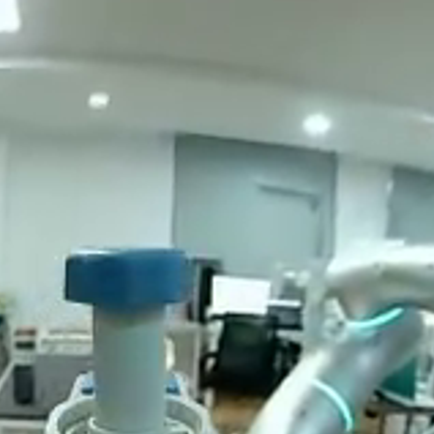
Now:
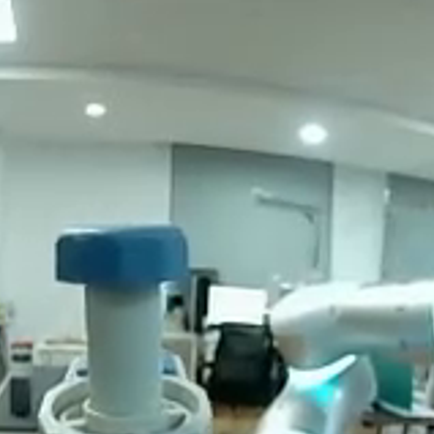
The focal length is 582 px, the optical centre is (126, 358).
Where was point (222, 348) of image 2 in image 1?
[225, 338]
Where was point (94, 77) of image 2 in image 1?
[96, 68]
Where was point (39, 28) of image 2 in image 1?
[42, 19]
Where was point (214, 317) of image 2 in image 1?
[217, 307]
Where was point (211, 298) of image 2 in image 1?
[214, 288]
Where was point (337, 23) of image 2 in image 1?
[340, 13]
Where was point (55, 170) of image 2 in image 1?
[59, 161]
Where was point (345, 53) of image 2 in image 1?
[348, 43]
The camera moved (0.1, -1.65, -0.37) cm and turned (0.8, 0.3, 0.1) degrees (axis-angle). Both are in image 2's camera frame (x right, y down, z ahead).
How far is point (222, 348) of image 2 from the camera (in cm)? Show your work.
Same point in image 1: (225, 338)
Lens distortion: small
Without the rotation = (225, 338) rotated by (-0.8, -0.3, -0.1) degrees = (222, 346)
Disparity in y = 346 − 348 = -2 px, too small to triangulate
Depth ≈ 436.1 cm
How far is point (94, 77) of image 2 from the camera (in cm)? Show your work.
Same point in image 1: (96, 68)
Lens distortion: too large to triangulate
Depth ≈ 352.1 cm
